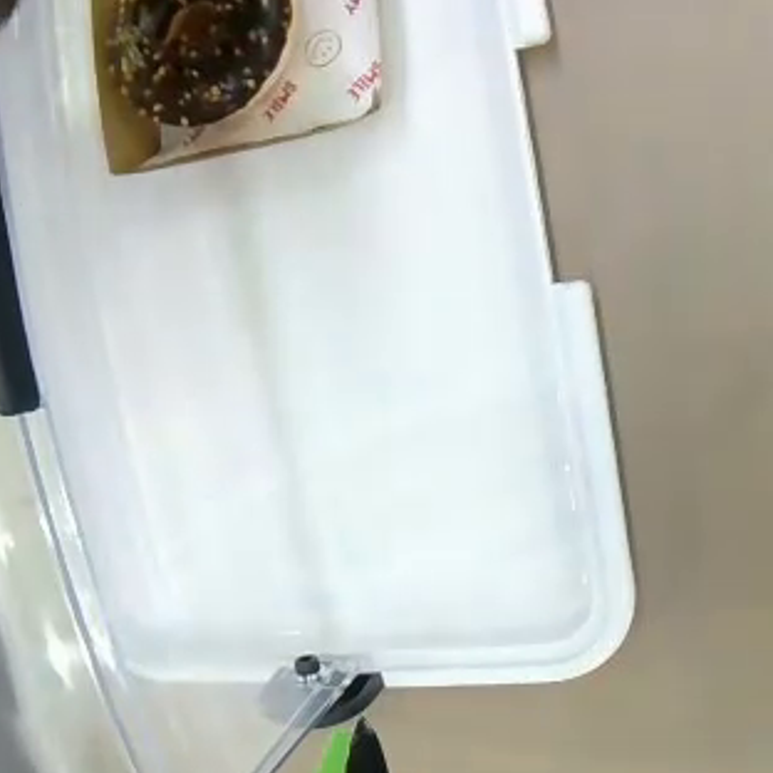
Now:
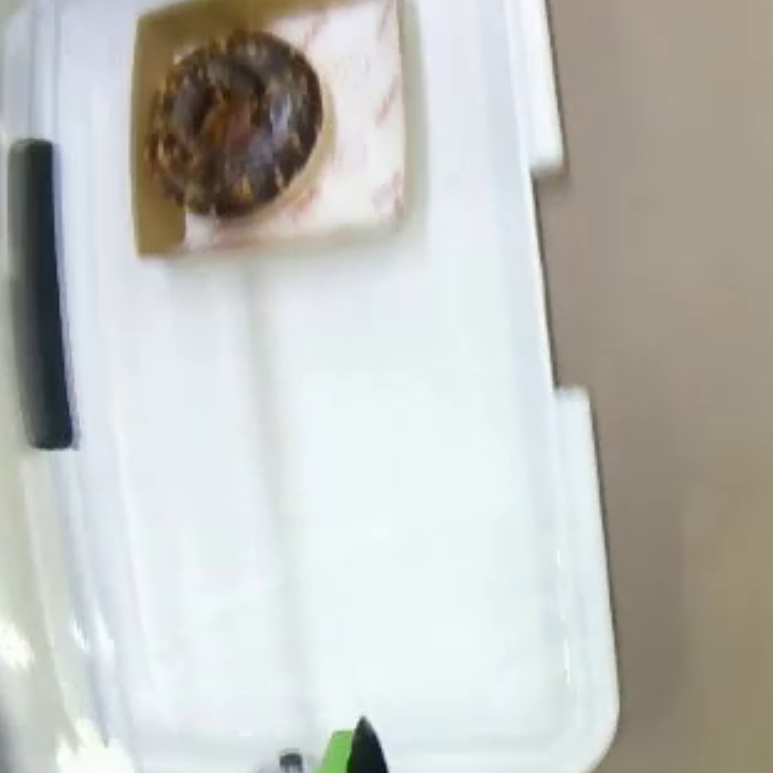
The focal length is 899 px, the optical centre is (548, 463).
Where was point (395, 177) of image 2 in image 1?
[372, 65]
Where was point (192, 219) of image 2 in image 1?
[164, 130]
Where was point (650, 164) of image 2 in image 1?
[643, 36]
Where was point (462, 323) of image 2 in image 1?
[452, 213]
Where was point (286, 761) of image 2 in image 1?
[301, 665]
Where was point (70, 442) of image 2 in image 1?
[38, 404]
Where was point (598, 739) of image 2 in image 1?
[614, 629]
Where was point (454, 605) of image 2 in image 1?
[462, 502]
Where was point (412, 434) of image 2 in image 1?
[409, 331]
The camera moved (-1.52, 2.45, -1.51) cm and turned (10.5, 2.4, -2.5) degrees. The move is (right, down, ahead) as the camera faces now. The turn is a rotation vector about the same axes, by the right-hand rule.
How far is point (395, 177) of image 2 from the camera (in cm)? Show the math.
Match in image 1: (372, 65)
Lens distortion: too large to triangulate
Depth ~ 39.6 cm
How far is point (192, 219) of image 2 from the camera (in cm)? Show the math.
Match in image 1: (164, 130)
Lens distortion: too large to triangulate
Depth ~ 40.1 cm
